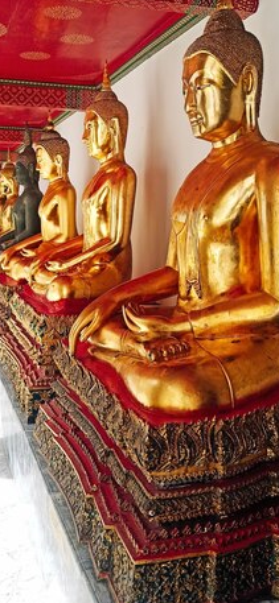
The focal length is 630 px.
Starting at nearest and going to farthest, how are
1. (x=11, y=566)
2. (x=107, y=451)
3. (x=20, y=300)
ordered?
1. (x=107, y=451)
2. (x=11, y=566)
3. (x=20, y=300)

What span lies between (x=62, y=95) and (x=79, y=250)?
1.53 metres

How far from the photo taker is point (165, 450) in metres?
1.26

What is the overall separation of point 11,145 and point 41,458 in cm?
656

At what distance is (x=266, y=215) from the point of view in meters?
1.49

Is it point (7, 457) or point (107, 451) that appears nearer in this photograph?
point (107, 451)

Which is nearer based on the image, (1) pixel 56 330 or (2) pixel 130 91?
(1) pixel 56 330

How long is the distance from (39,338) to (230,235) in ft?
3.98

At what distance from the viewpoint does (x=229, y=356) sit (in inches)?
55.0

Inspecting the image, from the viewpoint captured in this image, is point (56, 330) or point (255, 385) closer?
point (255, 385)

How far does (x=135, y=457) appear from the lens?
1327 millimetres

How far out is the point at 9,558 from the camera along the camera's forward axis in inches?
83.5

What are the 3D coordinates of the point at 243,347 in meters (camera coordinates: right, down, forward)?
(0.24, 0.10, 1.44)

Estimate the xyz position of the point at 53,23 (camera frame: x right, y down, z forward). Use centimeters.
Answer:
(-41, -133, 297)

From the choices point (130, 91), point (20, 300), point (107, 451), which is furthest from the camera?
point (130, 91)

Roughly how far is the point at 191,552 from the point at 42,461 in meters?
0.97

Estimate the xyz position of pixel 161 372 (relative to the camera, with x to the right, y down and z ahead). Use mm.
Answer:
(47, 148, 1328)

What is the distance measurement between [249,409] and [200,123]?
2.53 ft

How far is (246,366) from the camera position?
55.2 inches

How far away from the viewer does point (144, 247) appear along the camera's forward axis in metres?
3.37

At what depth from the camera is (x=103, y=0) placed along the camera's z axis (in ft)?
6.32

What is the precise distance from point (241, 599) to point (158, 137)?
7.54 ft

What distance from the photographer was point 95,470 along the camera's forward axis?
1.65m
